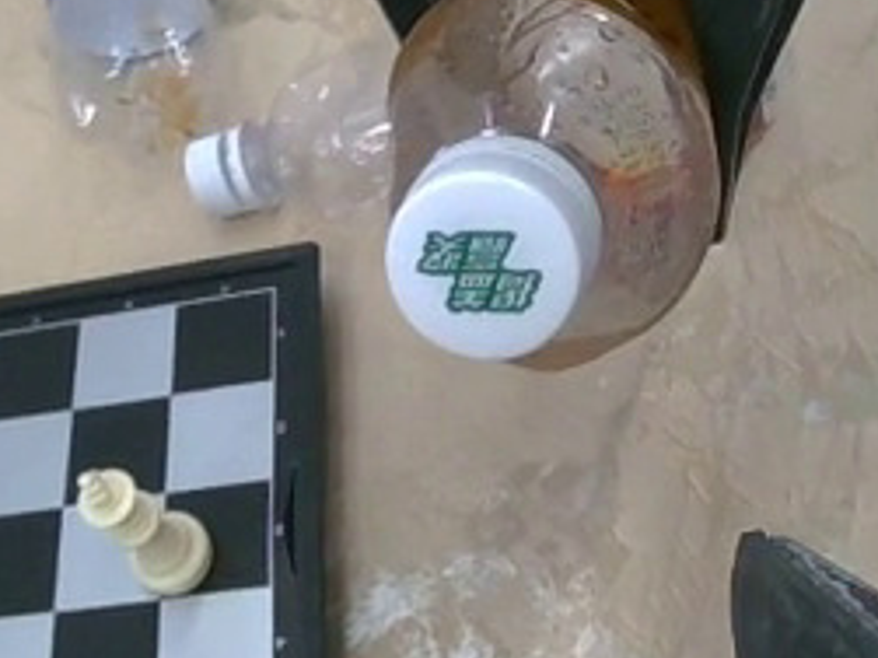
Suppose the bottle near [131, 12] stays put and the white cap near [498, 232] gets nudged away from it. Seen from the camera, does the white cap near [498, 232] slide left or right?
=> right
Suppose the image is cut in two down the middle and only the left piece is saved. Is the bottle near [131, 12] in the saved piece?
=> yes
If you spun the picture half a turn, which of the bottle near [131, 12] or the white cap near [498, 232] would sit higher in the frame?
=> the white cap
